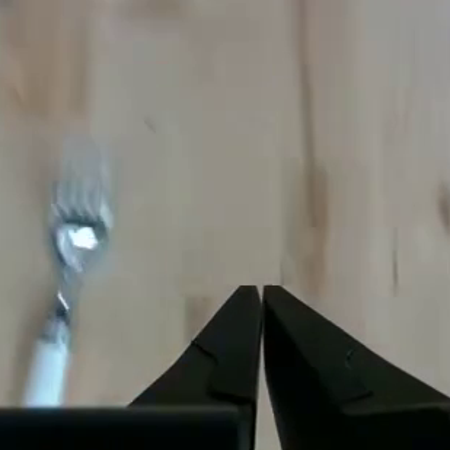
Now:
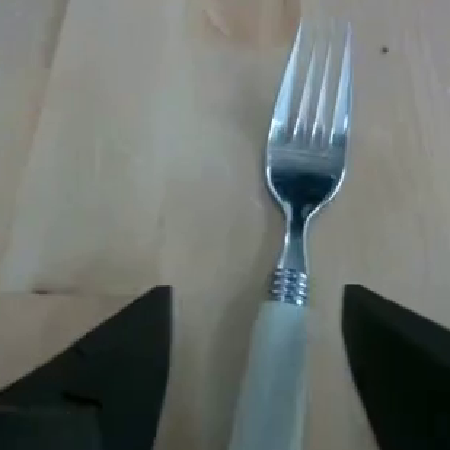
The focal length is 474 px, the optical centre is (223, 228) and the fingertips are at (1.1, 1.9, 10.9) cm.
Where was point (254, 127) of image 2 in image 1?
[42, 193]
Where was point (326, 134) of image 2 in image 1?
[92, 215]
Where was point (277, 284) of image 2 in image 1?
[47, 329]
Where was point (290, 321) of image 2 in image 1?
[52, 357]
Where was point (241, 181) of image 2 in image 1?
[31, 236]
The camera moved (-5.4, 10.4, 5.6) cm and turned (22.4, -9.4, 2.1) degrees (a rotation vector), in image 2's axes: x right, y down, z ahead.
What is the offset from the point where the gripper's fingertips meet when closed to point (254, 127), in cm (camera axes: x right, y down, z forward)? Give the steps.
Same point in image 1: (42, 193)
Lens distortion: small
Corrected for the turn = (42, 193) rotated by (-22.4, 9.4, -2.1) degrees = (123, 387)
Shift in y = 387 - 127 = 260 px
Pixels from centre = 387 - 228 = 159 px
Depth = (focal length × move down - pixels from centre × move ahead) / shift = (474 × 10.4 - 159 × 5.6) / 260 = (4929.6 - 890.4) / 260 = 4039.2 / 260 = 15.5 cm
Right of the camera = (x - centre x) × depth / focal length = (254 - 223) × 15.5 / 474 = 1.0 cm
Down from the camera = (y - centre y) × depth / focal length = (127 - 228) × 15.5 / 474 = -3.3 cm
Offset = (right, down, depth) - fingertips = (1.0, -3.3, 15.5) - (1.1, 1.9, 10.9) = (-0.1, -5.2, 4.6) cm
Is that point where the fingertips would close? no
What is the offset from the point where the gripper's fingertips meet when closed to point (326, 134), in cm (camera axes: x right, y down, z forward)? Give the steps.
Same point in image 1: (92, 215)
Lens distortion: small
Corrected for the turn = (92, 215) rotated by (-22.4, 9.4, -2.1) degrees = (171, 410)
Shift in y = 410 - 134 = 276 px
Pixels from centre = 410 - 228 = 182 px
Depth = (focal length × move down - pixels from centre × move ahead) / shift = (474 × 10.4 - 182 × 5.6) / 276 = (4929.6 - 1019.2) / 276 = 3910.4 / 276 = 14.2 cm
Right of the camera = (x - centre x) × depth / focal length = (326 - 223) × 14.2 / 474 = 3.1 cm
Down from the camera = (y - centre y) × depth / focal length = (134 - 228) × 14.2 / 474 = -2.8 cm
Offset = (right, down, depth) - fingertips = (3.1, -2.8, 14.2) - (1.1, 1.9, 10.9) = (2.0, -4.7, 3.3) cm
Is that point where the fingertips would close? no
